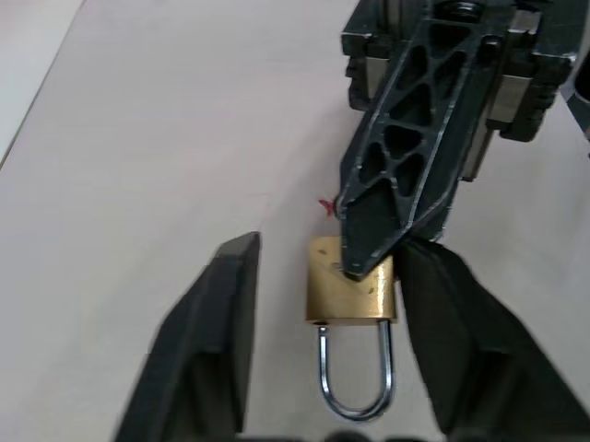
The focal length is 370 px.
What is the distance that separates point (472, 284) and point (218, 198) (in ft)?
0.498

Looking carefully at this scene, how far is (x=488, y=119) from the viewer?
11.5 cm

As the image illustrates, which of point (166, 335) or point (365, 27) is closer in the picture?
point (166, 335)

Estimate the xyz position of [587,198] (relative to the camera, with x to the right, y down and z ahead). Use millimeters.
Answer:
(138, -11, 170)

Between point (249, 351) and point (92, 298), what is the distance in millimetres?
136

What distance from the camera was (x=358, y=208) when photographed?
8.5 cm

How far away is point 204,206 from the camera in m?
0.198

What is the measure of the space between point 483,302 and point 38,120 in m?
0.285

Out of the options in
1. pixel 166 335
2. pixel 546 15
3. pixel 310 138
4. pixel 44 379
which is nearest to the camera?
pixel 166 335

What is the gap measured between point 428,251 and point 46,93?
0.287m

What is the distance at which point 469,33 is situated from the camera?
0.095 m

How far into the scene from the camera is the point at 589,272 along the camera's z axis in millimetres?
157

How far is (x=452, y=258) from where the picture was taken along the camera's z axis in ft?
0.263

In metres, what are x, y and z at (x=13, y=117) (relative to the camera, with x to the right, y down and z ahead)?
(-0.191, -0.071, 0.242)

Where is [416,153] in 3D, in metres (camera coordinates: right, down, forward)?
(0.028, -0.016, 0.084)

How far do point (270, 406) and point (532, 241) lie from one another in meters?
0.135

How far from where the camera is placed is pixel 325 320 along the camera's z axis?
0.303 feet

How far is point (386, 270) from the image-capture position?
0.092m

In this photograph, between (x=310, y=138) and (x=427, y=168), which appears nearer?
(x=427, y=168)

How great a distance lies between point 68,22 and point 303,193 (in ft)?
0.864

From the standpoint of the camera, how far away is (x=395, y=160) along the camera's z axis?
86 millimetres

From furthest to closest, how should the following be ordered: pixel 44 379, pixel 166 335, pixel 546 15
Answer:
pixel 44 379 → pixel 546 15 → pixel 166 335

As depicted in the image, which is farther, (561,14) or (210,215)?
(210,215)
